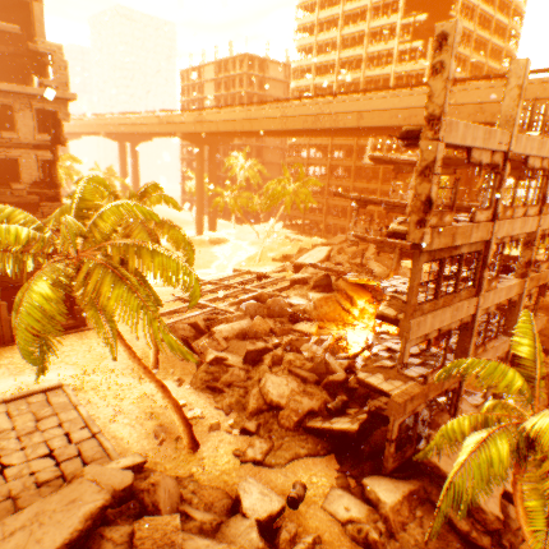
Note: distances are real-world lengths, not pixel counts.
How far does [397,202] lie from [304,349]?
527 inches

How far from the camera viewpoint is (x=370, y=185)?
2345 inches

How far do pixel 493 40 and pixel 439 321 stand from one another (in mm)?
62761

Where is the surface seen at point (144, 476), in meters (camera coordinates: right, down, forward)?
(-4.79, 7.50, 14.99)

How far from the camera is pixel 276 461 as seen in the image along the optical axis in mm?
16178

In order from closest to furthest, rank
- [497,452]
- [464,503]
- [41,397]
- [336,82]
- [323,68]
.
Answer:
1. [497,452]
2. [464,503]
3. [41,397]
4. [336,82]
5. [323,68]

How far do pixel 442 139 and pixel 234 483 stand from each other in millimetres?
13797

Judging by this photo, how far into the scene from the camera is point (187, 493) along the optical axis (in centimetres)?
1414

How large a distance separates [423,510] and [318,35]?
219 ft

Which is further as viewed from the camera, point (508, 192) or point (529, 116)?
point (508, 192)

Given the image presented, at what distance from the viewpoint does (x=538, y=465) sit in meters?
8.53

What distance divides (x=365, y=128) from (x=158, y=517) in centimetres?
4073

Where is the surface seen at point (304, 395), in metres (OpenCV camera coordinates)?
(1.44, 5.76, 19.32)

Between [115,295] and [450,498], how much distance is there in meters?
10.5

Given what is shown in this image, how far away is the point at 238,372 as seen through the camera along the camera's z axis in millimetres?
21744

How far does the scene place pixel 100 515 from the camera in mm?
11082

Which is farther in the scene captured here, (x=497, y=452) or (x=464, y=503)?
(x=464, y=503)

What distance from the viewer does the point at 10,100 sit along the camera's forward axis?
23682 mm

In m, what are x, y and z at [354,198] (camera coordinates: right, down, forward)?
(6.12, -5.77, 31.30)

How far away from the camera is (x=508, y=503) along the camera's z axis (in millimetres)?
13938

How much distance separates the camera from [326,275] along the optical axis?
33415 mm

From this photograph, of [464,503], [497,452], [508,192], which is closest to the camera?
[497,452]

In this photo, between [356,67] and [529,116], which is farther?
[356,67]
